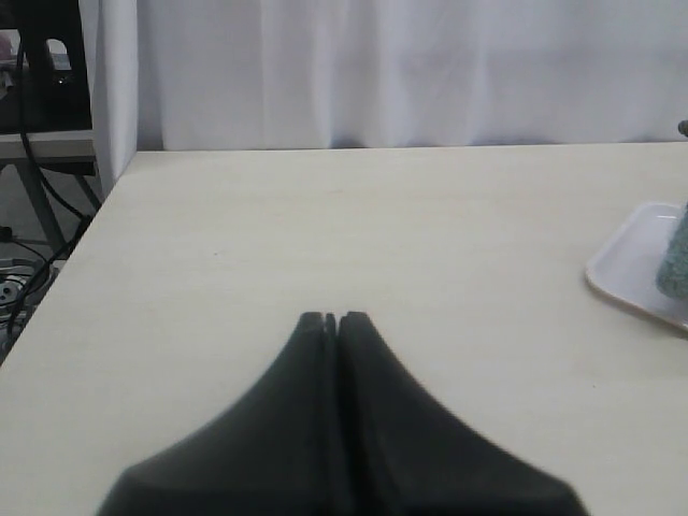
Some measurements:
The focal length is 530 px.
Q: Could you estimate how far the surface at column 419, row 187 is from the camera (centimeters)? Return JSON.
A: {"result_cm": 61.2}
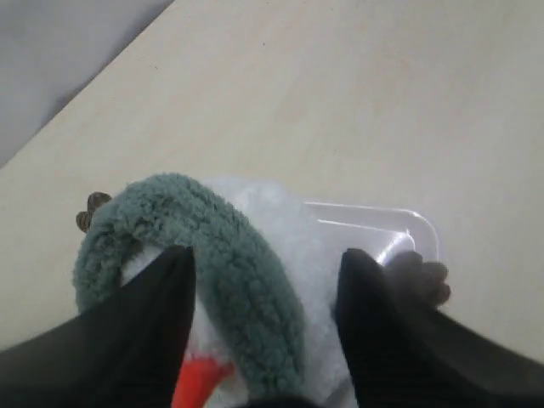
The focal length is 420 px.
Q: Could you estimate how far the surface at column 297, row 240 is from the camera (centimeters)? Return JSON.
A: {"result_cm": 18.5}
